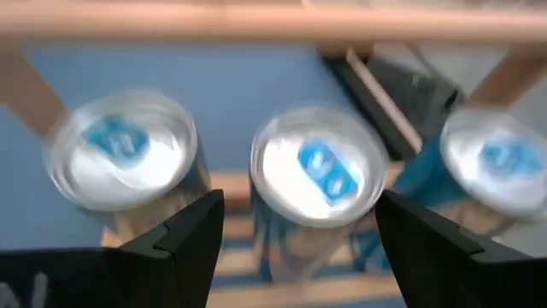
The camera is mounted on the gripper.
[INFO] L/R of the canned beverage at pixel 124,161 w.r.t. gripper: Left.
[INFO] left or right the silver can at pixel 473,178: Right.
